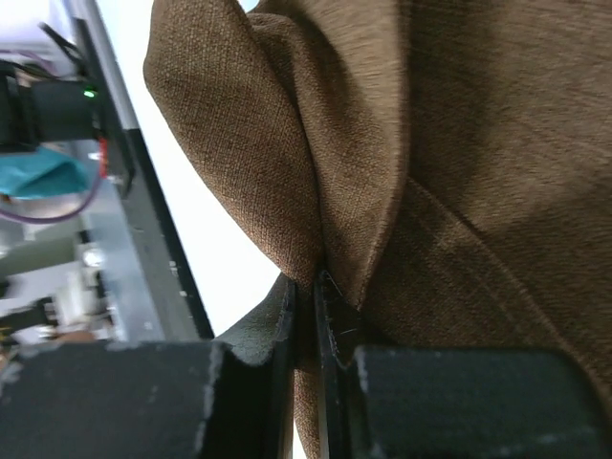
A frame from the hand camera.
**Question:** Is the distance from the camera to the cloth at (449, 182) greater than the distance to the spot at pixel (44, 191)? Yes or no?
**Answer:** No

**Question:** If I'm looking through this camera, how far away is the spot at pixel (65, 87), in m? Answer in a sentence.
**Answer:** Measured from the camera, the spot at pixel (65, 87) is 0.389m away.

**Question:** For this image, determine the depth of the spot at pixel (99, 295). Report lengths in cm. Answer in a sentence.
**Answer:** Seen from the camera, the spot at pixel (99, 295) lies at a depth of 76.9cm.

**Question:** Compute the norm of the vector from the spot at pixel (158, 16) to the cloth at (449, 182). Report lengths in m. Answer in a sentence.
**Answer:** Measured point to point, the spot at pixel (158, 16) and the cloth at (449, 182) are 0.111m apart.

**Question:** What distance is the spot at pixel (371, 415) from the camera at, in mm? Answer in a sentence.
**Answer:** Along the camera's viewing axis, the spot at pixel (371, 415) is 32mm out.

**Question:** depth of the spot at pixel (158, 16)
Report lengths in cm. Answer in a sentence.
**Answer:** In camera coordinates, the spot at pixel (158, 16) has a depth of 12.9cm.

